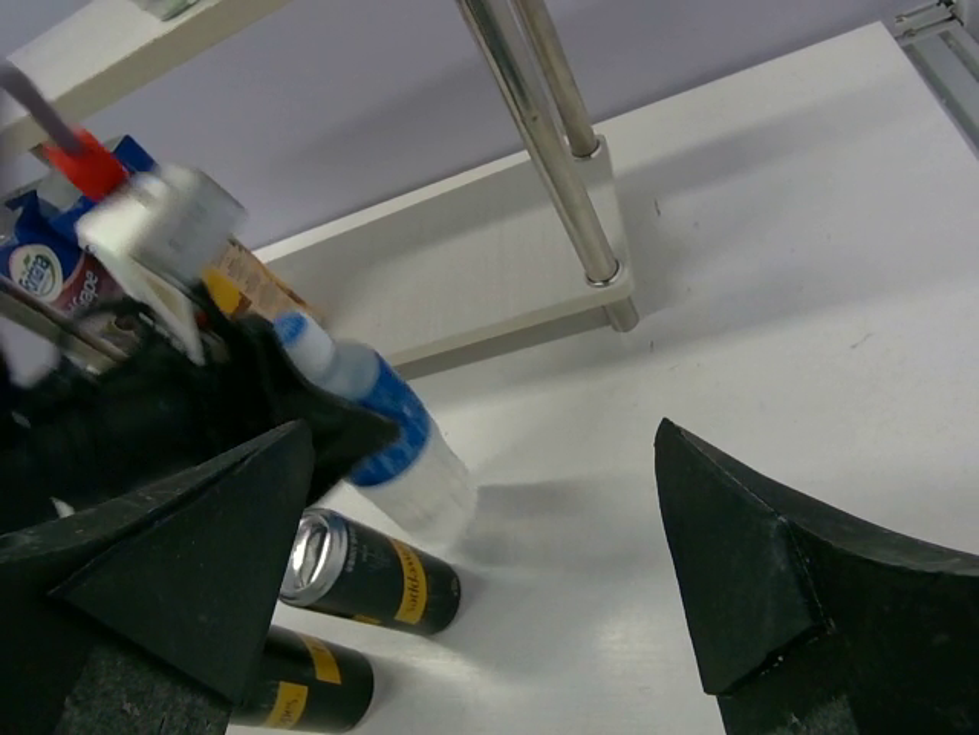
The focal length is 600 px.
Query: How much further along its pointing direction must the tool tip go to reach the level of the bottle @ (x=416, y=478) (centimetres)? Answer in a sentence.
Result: Depth-wise, along the approach, the bottle @ (x=416, y=478) lies in front of the fingers by 8.8 cm.
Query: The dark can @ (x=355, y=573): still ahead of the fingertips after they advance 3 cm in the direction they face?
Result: yes
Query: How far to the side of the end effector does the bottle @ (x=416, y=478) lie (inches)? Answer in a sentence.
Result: The horizontal offset in the image from the tool tip to the bottle @ (x=416, y=478) is 1.8 in to the left.
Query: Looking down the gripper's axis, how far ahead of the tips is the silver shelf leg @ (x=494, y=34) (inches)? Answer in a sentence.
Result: Moving straight along its axis, the tool tip reaches the level of the silver shelf leg @ (x=494, y=34) after 10.1 in.
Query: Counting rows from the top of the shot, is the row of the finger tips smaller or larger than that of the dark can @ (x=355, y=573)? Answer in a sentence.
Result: The row number is smaller for the finger tips.
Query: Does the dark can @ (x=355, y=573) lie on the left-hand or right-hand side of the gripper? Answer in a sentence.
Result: Relative to the gripper, the dark can @ (x=355, y=573) is on the left.
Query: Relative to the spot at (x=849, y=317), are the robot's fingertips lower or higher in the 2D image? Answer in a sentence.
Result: The robot's fingertips are lower in the 2D image.
